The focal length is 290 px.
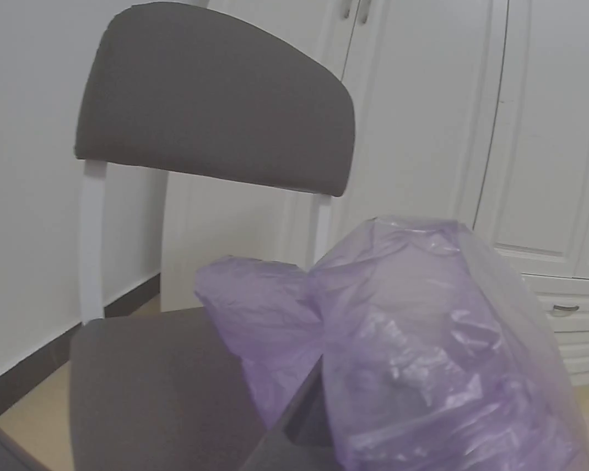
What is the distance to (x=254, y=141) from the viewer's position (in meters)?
0.351

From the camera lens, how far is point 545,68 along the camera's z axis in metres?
0.478

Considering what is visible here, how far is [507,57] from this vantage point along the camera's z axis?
0.497 metres

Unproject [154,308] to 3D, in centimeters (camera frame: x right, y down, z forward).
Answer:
(-51.8, 27.3, 103.6)

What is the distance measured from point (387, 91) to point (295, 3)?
327mm

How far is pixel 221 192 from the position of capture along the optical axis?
2.333 ft

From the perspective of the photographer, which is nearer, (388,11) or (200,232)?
(388,11)

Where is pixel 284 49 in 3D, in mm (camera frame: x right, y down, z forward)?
(-24, -253, 346)

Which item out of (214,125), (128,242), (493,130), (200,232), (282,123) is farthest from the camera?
(128,242)

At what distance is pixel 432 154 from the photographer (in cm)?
60.0

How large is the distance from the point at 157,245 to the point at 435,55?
112.8cm

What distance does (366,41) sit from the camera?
0.562 metres

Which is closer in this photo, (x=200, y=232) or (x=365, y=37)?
(x=365, y=37)

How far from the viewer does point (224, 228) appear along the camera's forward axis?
73.2 centimetres

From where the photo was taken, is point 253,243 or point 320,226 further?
point 253,243

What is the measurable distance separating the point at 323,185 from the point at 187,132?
0.222m

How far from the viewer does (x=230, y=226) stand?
72.8 cm

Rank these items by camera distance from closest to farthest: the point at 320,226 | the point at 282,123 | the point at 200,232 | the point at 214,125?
the point at 214,125 < the point at 282,123 < the point at 320,226 < the point at 200,232

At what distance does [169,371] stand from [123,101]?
25.5cm

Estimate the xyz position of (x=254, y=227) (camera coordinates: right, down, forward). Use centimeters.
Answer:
(-10.0, -1.9, 71.8)

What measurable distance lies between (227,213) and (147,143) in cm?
44.3

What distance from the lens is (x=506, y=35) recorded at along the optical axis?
48.1 centimetres

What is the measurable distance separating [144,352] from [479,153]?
737 mm
